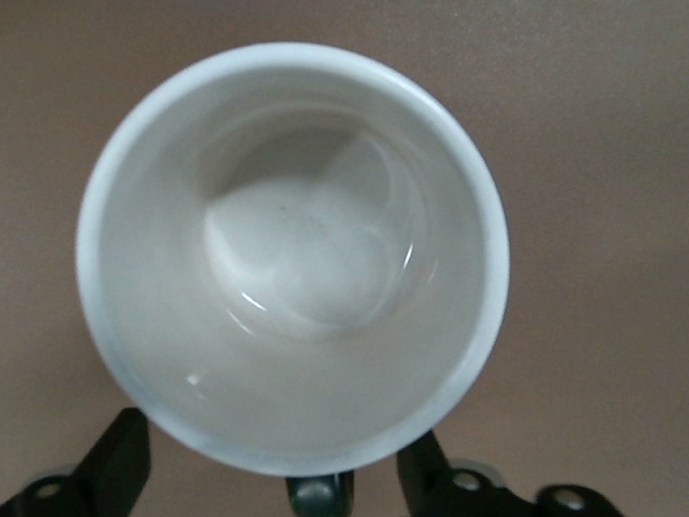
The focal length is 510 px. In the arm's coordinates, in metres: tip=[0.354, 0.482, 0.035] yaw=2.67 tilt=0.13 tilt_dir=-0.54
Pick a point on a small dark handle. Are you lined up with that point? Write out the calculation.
Small dark handle: pixel (319, 495)
Spot straight below the gripper: (290, 377)
Error right in the picture ≈ 0.016 m
Error up in the picture ≈ -0.014 m
Picture right, in the arm's axes = (cos(yaw), sin(yaw)) = (cos(2.67), sin(2.67)) = (-0.891, 0.454)
Picture up, in the arm's axes = (-sin(yaw), cos(yaw)) = (-0.454, -0.891)
Move = error right × picture right + error up × picture up = 0.016 × (-0.891, 0.454) + (-0.014) × (-0.454, -0.891) = (-0.008, 0.020) m
Target = tip + move = (0.354, 0.482) + (-0.008, 0.020) = (0.346, 0.502) m
Distance to move = √((-0.008)² + 0.020²) = 0.022 m
Lined up (within 0.02 m)? 0.022 ≥ 0.02, so no
